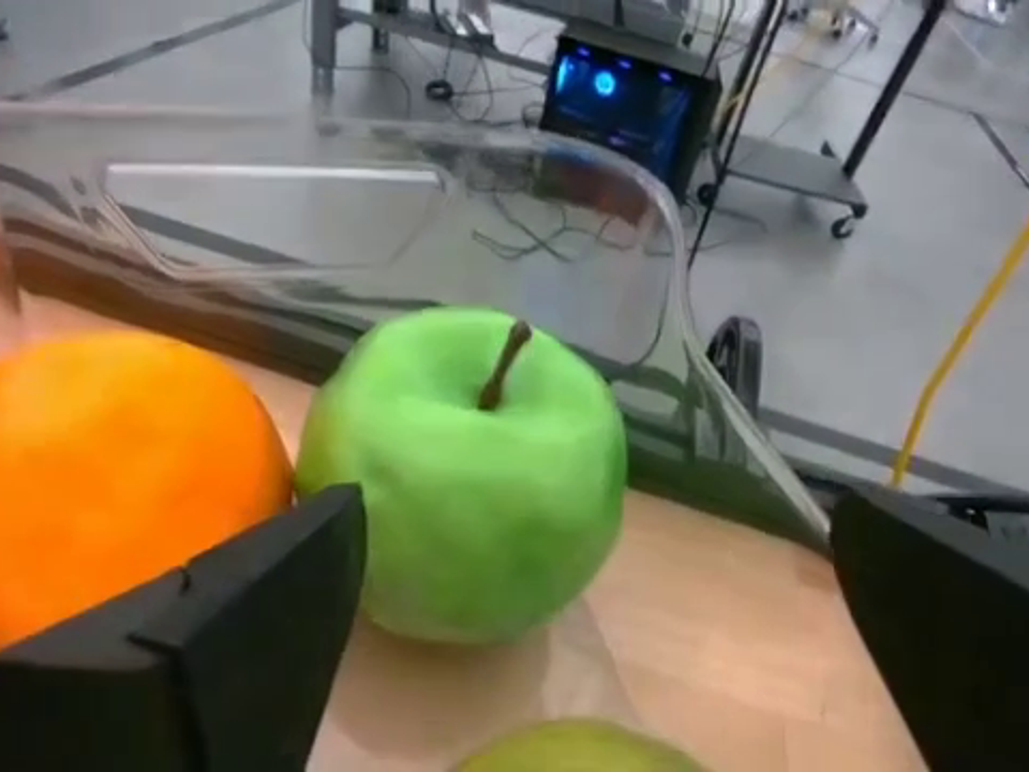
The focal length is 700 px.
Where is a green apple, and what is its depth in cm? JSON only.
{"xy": [464, 466], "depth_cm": 13.5}
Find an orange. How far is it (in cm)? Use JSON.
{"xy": [76, 483], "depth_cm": 11.8}
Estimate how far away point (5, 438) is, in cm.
11.7
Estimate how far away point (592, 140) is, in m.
2.084
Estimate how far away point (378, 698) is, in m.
0.166
